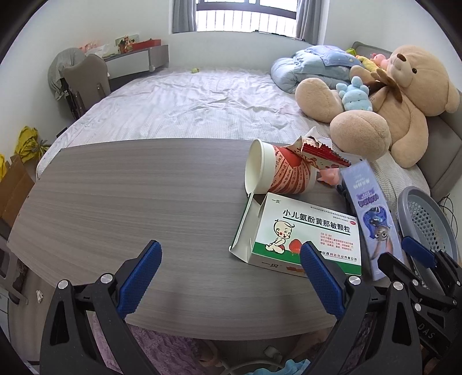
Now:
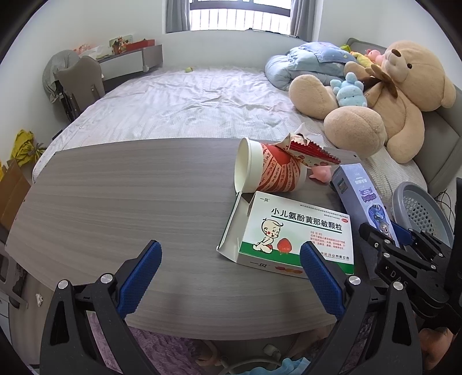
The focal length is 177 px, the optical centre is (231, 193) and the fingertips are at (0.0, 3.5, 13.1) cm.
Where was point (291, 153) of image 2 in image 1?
[303, 155]
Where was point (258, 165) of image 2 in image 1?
[271, 167]
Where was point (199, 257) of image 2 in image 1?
[210, 257]
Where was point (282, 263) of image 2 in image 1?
[294, 264]
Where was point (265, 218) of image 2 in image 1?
[277, 219]
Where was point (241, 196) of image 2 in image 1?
[253, 197]
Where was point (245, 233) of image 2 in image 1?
[257, 233]
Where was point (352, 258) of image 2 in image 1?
[360, 260]
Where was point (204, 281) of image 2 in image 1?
[214, 282]
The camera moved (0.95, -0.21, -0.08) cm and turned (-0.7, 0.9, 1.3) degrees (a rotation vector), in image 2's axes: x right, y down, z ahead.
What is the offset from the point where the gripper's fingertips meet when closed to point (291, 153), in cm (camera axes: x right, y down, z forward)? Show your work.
Same point in image 1: (303, 155)
Lens distortion: small
With the camera's turn undone = (303, 155) rotated by (0.7, -0.9, -1.3) degrees = (299, 151)
Disparity in x = 299 − 291 = 8 px, too small to triangulate
Depth ≈ 16.7 cm
Right of the camera ≈ 6.0 cm
Down from the camera ≈ -4.0 cm
From the fingertips = (right, down, depth) − fingertips = (6.0, -4.0, 16.7) − (0.0, 3.5, 13.1) = (6.0, -7.5, 3.6) cm
Would closing now pinch that exact spot? no
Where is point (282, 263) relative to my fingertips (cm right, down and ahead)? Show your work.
Same point in image 1: (294, 264)
Lens distortion: too large to triangulate
Depth ≈ 14.7 cm
Right of the camera ≈ 4.7 cm
Down from the camera ≈ 6.4 cm
From the fingertips = (right, down, depth) − fingertips = (4.7, 6.4, 14.7) − (0.0, 3.5, 13.1) = (4.7, 2.9, 1.6) cm
Would closing now pinch that exact spot? no
